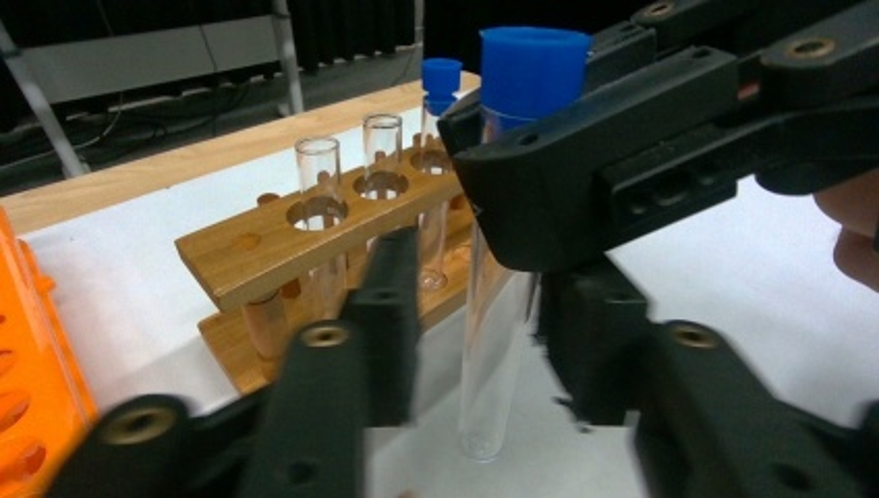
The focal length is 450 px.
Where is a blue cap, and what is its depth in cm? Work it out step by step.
Location: (531, 57)
Edges: (481, 72), (583, 72)
Apparent size = 583 - 481 = 102 px
Actual size: about 1.6 cm
Depth = focal length * actual size / apparent size = 450 * 1.6 / 102 = 7.1 cm
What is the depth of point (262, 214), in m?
0.16
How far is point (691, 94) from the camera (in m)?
0.06
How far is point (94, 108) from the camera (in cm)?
170.9
